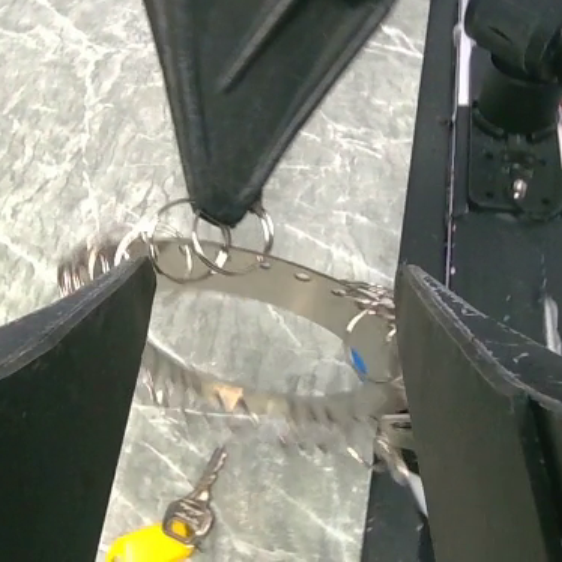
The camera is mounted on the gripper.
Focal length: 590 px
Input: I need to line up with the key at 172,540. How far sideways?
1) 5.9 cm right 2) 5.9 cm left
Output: 2)
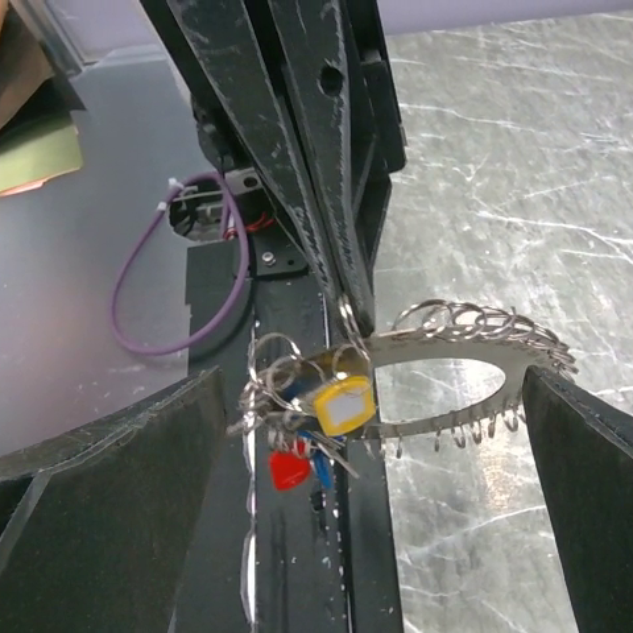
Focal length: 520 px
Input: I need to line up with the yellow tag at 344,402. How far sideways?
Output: 1.0 cm left
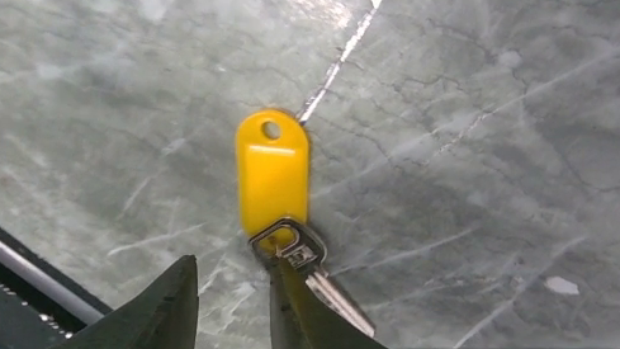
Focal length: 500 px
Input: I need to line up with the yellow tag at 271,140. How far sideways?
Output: 1.2 cm right
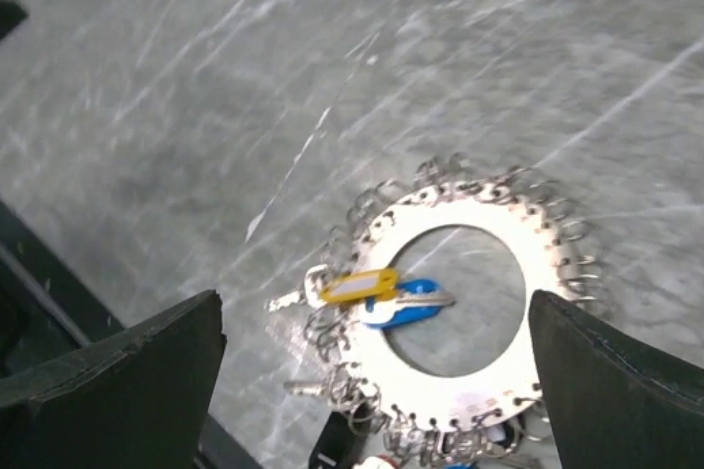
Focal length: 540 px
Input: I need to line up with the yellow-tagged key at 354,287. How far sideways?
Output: 1.8 cm left
